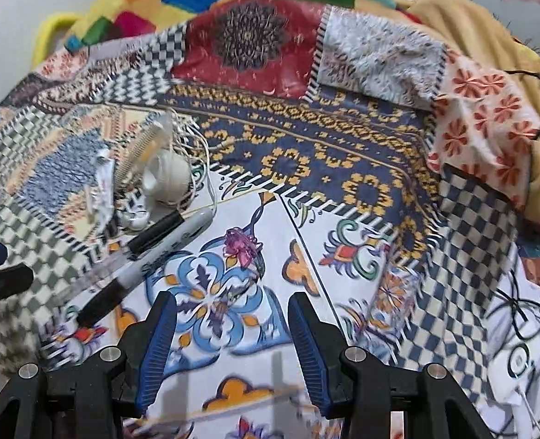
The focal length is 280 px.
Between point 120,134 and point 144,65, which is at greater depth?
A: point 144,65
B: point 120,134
A: point 144,65
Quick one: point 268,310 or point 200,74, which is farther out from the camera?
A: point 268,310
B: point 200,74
B: point 200,74
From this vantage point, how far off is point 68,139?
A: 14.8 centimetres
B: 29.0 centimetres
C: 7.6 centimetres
B: 29.0 centimetres
